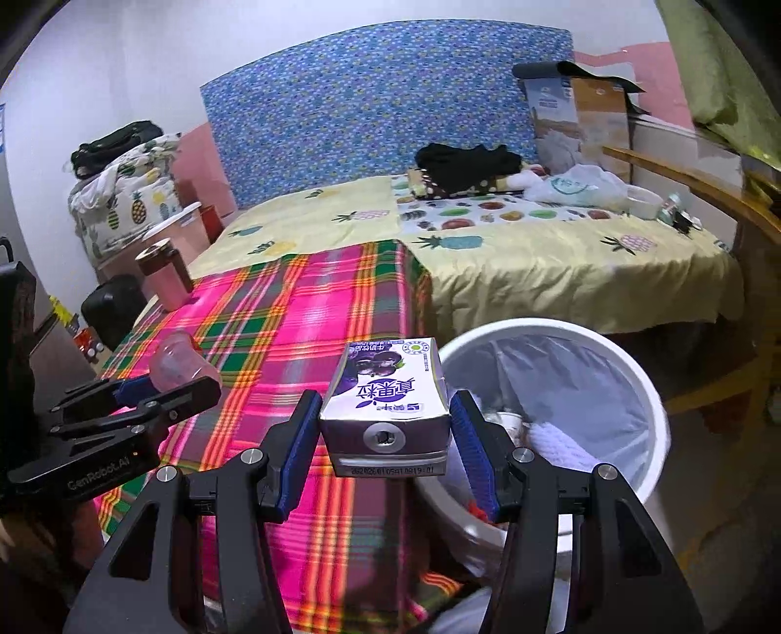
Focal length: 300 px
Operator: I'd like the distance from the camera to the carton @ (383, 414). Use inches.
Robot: 4.3 inches
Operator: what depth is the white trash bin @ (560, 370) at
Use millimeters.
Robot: 304 millimeters
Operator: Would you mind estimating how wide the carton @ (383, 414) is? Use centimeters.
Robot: 4.9 centimeters
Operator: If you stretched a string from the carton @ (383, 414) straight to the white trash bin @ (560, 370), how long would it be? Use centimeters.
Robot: 28.5 centimeters
